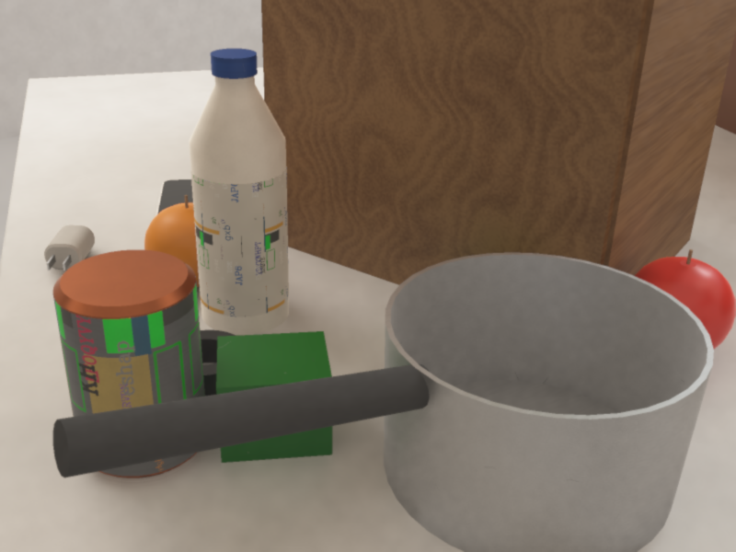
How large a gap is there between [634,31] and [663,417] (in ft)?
0.796

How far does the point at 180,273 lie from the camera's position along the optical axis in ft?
1.499

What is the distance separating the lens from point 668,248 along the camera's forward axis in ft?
2.358

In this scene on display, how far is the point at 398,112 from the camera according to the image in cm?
62.6

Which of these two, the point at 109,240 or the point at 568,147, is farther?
the point at 109,240

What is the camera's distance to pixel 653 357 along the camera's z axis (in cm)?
49.8

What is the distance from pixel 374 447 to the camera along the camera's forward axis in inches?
19.82

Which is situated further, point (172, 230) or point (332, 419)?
point (172, 230)

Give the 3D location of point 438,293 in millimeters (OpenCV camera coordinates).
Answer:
(43, 10, 515)

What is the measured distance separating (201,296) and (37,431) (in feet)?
0.511

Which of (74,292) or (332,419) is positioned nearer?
(332,419)

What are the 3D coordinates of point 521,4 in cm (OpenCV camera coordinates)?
(9.8, -17.3, 54.2)

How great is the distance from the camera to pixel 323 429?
0.487 meters

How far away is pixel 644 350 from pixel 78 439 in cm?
33.2

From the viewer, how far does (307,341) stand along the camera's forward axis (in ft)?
1.668

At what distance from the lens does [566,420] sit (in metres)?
0.376

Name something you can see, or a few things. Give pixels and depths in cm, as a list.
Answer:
- charger (69, 247): 68.6 cm
- bottle (240, 201): 56.6 cm
- can (130, 338): 42.9 cm
- pot (470, 442): 39.9 cm

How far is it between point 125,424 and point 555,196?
0.354 m
